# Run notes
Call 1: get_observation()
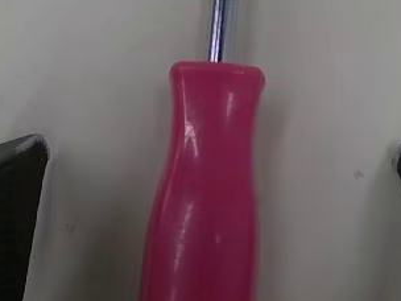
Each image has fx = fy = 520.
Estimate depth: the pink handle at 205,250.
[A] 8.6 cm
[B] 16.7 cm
[A] 8.6 cm
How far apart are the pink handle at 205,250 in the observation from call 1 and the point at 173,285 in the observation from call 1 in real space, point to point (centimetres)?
0.8 cm.
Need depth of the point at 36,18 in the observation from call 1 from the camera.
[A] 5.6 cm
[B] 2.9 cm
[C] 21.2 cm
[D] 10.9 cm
[D] 10.9 cm
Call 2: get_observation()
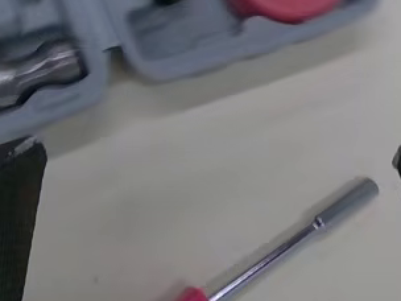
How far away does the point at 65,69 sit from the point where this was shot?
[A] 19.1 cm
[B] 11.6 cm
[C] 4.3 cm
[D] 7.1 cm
[A] 19.1 cm
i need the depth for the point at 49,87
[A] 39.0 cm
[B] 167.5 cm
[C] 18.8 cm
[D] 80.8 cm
[C] 18.8 cm
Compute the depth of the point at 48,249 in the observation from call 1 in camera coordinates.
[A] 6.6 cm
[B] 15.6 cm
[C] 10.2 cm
[C] 10.2 cm
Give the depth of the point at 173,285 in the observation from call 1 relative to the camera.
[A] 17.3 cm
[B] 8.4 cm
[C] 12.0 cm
[B] 8.4 cm
